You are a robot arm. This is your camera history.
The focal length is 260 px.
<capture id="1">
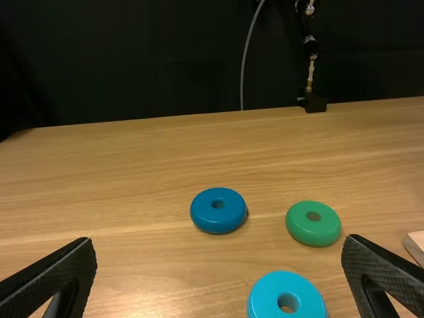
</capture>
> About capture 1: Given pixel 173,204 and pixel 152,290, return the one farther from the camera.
Farther: pixel 173,204
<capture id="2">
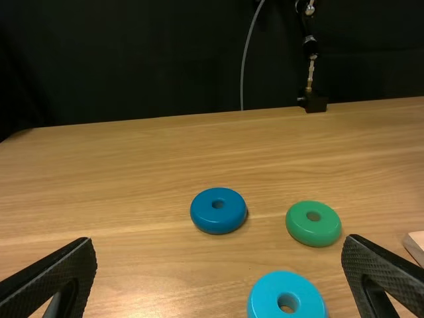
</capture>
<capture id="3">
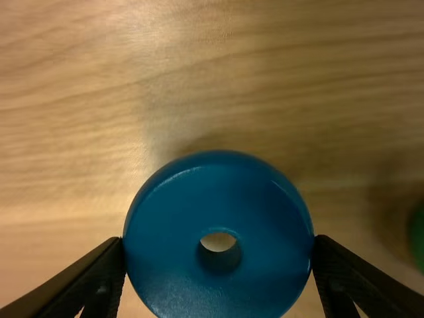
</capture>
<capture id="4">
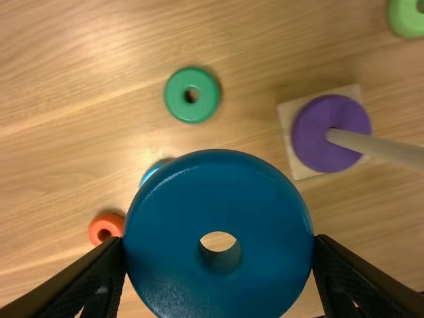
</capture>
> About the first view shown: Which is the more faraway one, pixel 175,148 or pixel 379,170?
Probably pixel 175,148.
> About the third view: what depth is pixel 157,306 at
The depth is 9 centimetres.
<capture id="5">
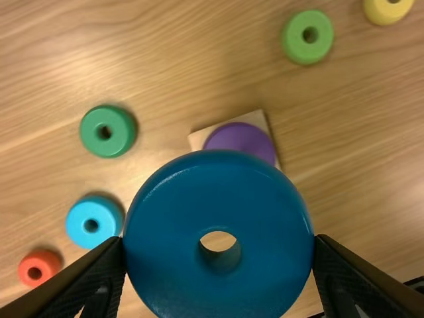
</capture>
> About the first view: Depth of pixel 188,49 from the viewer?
Estimated at 62 centimetres.
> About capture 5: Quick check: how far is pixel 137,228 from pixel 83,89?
It comes to 25 centimetres.
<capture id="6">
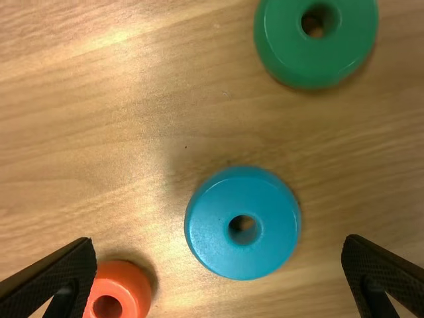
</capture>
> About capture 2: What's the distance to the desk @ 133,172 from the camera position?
41 centimetres, roughly.
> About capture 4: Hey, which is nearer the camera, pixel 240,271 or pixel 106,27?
Pixel 240,271 is closer to the camera.
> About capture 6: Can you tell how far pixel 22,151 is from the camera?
16 centimetres from the camera.
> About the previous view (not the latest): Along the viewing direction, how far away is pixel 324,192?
31 centimetres or so.
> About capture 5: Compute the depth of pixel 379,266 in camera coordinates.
Somewhere near 33 centimetres.
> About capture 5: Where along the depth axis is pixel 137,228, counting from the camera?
8 centimetres or so.
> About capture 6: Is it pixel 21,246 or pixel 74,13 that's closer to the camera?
Pixel 74,13 is closest.
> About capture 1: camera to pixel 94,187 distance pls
Roughly 38 centimetres.
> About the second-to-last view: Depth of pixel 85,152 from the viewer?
Close to 30 centimetres.
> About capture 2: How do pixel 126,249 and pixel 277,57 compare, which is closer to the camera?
Pixel 126,249 is the nearer one.
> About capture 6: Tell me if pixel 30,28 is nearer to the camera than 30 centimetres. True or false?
true
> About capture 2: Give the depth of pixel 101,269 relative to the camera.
Somewhere near 26 centimetres.
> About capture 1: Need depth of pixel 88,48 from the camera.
59 centimetres.
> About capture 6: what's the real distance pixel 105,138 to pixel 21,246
It comes to 9 centimetres.
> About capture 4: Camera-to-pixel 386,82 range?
28 centimetres or so.
